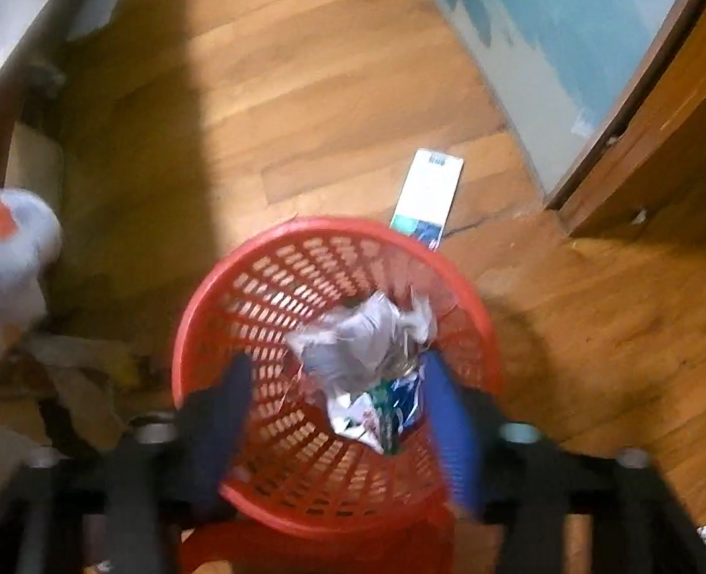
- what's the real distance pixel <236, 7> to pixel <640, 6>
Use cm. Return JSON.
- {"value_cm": 80.1}
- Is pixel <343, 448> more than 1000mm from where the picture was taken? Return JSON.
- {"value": false}
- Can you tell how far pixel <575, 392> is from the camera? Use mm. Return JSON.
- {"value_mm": 503}
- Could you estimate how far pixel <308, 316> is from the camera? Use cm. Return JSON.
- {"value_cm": 50.6}
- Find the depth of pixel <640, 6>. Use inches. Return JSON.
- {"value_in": 7.3}
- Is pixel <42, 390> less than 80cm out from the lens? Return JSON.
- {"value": true}
